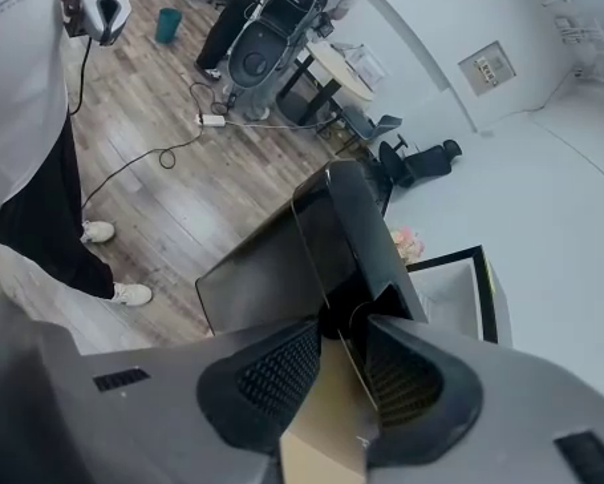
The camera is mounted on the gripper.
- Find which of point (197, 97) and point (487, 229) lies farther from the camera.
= point (197, 97)
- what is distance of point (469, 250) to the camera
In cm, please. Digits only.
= 30
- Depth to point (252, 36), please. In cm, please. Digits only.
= 89
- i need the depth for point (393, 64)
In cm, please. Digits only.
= 170
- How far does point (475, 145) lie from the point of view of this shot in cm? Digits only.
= 165
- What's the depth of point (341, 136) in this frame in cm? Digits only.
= 240
